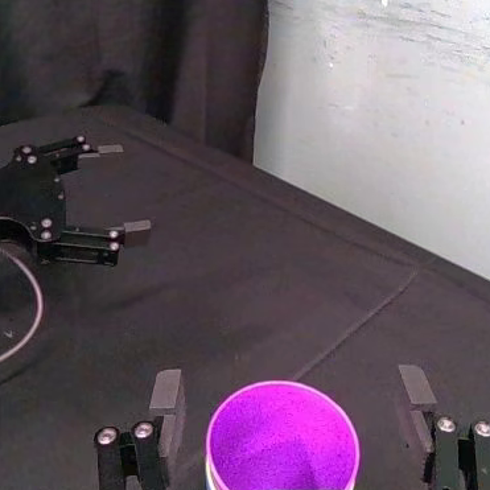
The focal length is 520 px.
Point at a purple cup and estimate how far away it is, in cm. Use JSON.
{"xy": [279, 436], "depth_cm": 26.8}
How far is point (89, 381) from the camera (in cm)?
36.7
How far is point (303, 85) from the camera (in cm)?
92.5
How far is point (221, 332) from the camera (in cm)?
41.6
